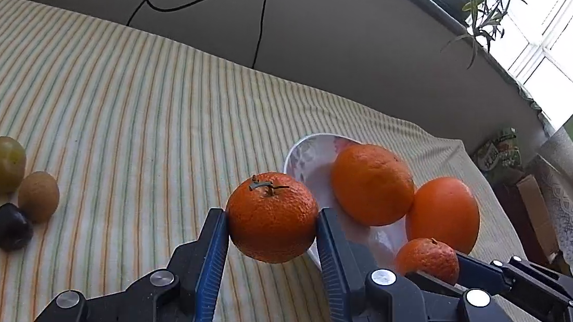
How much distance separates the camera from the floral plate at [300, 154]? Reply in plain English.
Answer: It's roughly 25.0 cm from the lens.
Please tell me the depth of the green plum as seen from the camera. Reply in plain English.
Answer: It's 12.7 cm away.
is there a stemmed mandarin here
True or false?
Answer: True
